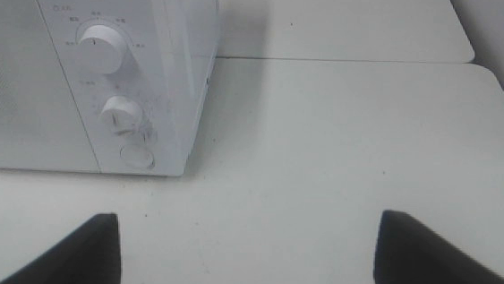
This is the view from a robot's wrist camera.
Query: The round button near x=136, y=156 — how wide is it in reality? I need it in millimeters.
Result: 36 mm
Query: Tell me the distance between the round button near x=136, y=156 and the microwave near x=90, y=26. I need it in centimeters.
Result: 15.6 cm
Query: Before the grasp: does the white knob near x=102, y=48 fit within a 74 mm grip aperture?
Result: yes
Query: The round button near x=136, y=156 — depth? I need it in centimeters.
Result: 47.2 cm
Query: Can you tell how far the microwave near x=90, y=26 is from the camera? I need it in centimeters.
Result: 36.4 cm
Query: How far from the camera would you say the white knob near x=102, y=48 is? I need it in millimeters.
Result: 360 mm
